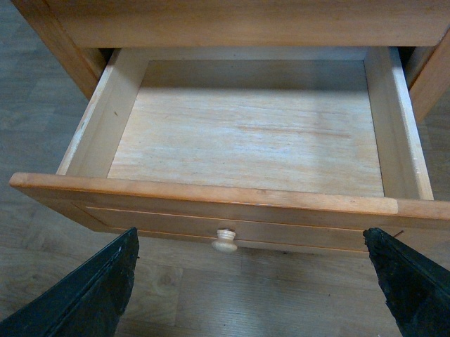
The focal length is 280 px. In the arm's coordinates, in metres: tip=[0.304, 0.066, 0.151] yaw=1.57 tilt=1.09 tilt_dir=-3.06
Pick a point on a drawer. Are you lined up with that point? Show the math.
Drawer: pixel (211, 199)
Where the gripper would land if lowered vertically: (263, 325)
Offset right in the image ~ -0.030 m
Offset up in the image ~ 0.061 m
Image right, in the arm's axes = (cos(yaw), sin(yaw)) = (cos(1.57), sin(1.57)) = (0.001, 1.000)
Image up, in the arm's axes = (-sin(yaw), cos(yaw)) = (-1.000, 0.001)
Move = offset right * image right + offset up * image up = -0.030 * (0.001, 1.000) + 0.061 * (-1.000, 0.001) = (-0.061, -0.030) m
New position = tip + move = (0.304, 0.066) + (-0.061, -0.030) = (0.243, 0.036) m
Length of the move = sqrt((-0.061)**2 + (-0.030)**2) = 0.068 m
Lined up (within 0.02 m)? 0.068 >= 0.02, so no
